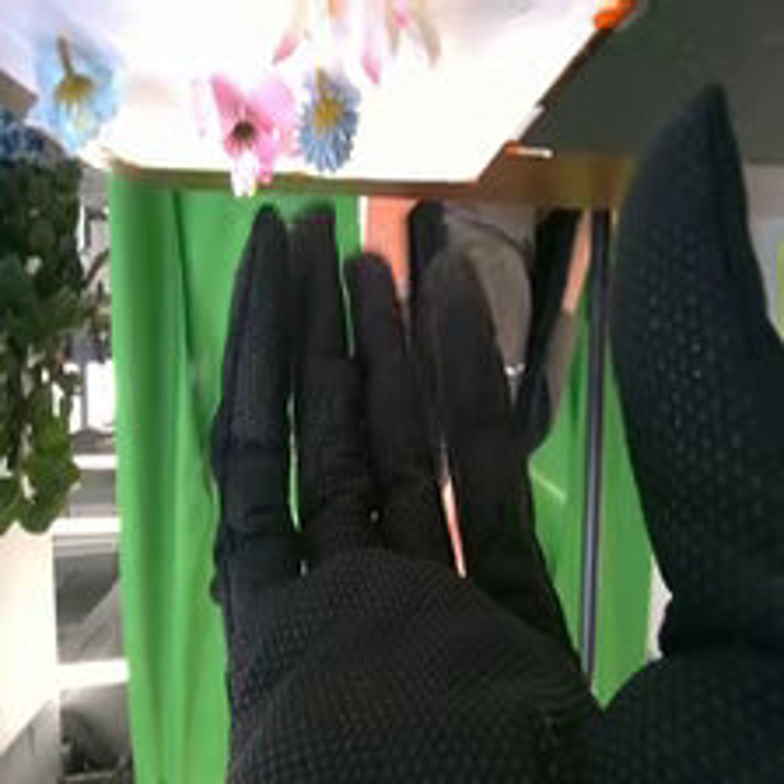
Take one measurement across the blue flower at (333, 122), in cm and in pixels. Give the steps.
Real size ≈ 2.9 cm
Edges: (302, 116), (354, 127)
Size in the image = √((354 − 302)² + (127 − 116)²) = 53 px
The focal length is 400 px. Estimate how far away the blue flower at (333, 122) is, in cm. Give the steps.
Depth = focal length × real size / size in the image = 400 × 2.9 / 53 = 21.9 cm
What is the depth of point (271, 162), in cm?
24.5
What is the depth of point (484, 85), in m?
0.21
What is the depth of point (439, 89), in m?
0.22
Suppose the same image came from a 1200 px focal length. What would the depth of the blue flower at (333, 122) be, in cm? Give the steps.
Depth = focal length × real size / size in the image = 1200 × 2.9 / 53 = 65.7 cm
